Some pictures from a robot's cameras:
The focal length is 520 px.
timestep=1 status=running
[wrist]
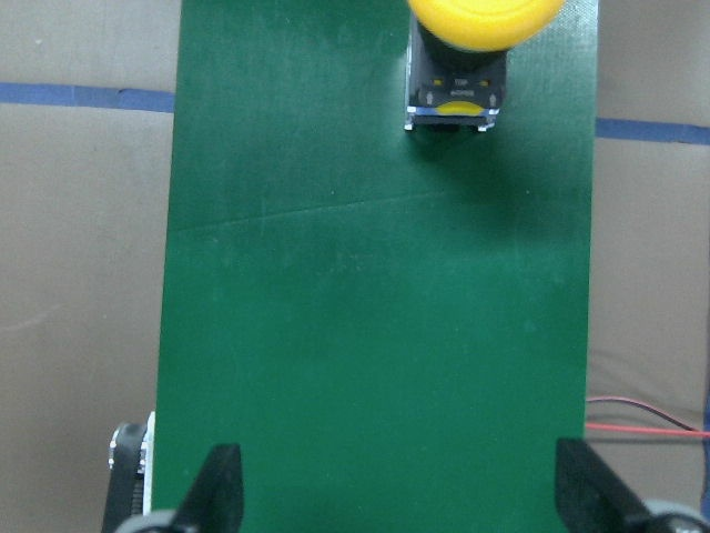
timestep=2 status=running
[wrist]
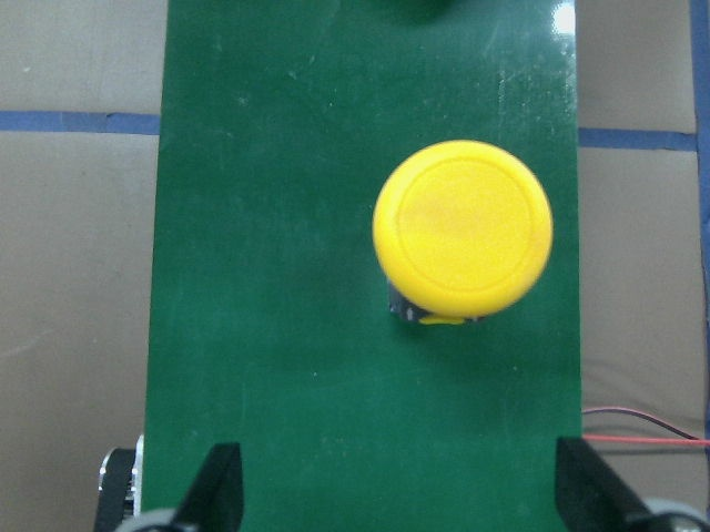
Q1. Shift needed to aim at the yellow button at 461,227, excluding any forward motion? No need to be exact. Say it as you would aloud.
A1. One inch right, then three inches up.

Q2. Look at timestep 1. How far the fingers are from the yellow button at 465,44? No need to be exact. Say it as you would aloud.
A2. Five inches.

